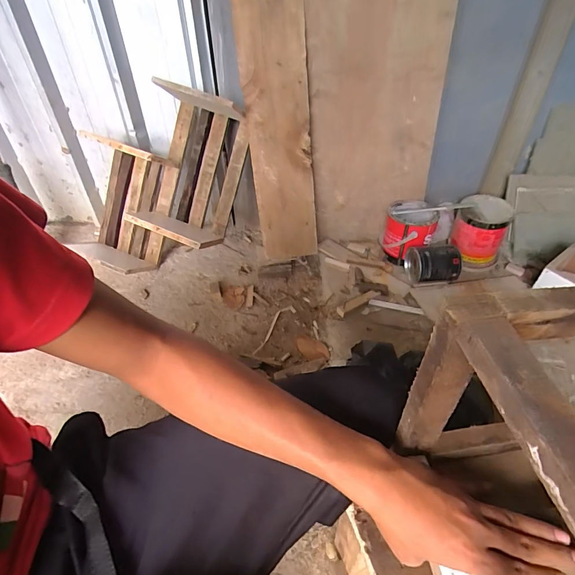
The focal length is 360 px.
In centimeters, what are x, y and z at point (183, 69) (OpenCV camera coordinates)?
(-30.6, -64.1, 105.2)

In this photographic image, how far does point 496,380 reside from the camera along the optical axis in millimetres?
202

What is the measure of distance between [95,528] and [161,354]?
0.17 m

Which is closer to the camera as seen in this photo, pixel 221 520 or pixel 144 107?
pixel 221 520

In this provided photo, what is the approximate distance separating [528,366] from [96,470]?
0.39 metres

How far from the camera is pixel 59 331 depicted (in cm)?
25.9

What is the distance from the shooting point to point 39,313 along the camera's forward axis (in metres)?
0.24

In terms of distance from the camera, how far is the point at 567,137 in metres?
1.13

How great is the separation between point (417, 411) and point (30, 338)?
0.31 m

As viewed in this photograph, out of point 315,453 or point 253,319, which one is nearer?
point 315,453

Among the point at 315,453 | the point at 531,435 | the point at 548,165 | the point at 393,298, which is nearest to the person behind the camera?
the point at 531,435

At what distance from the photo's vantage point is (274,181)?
1101 millimetres

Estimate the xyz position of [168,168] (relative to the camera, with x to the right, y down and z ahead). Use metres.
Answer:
(-0.382, -0.382, 1.141)

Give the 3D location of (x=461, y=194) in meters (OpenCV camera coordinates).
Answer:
(0.613, -0.329, 1.256)

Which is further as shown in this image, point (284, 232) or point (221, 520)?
point (284, 232)

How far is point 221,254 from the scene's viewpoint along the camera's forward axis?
1.29m

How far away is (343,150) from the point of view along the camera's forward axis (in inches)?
42.70

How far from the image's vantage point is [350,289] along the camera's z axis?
1.07m

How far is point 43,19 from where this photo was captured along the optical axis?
987 mm

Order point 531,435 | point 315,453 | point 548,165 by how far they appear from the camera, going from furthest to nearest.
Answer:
1. point 548,165
2. point 315,453
3. point 531,435

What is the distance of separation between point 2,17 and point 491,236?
1.51m

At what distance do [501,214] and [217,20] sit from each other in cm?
101.8

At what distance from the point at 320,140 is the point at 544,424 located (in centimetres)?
106.1
